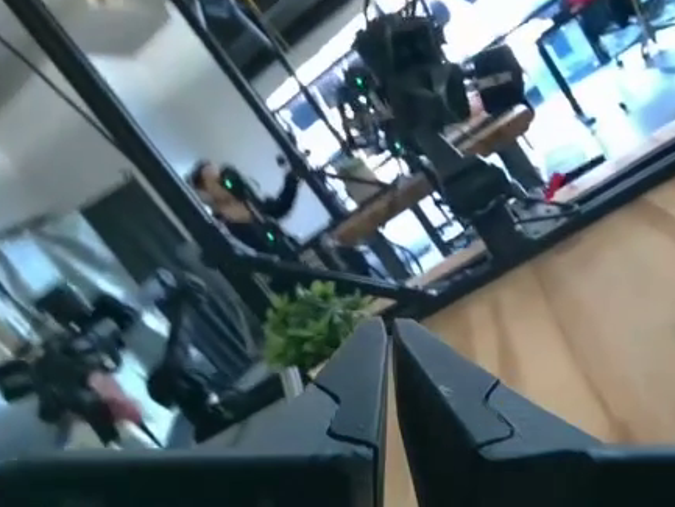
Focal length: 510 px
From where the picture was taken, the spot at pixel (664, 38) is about 410.3 centimeters away.
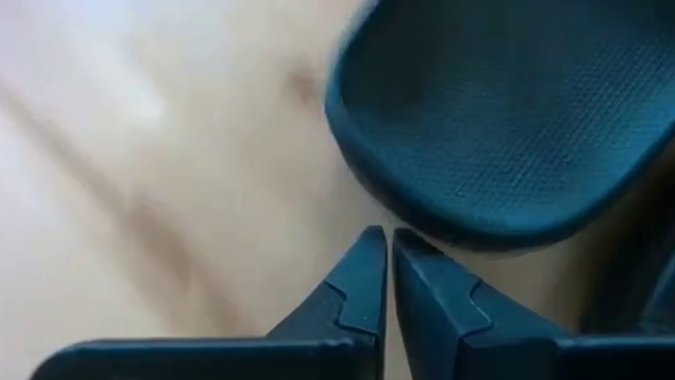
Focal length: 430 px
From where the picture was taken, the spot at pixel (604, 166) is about 9.2 centimeters away.
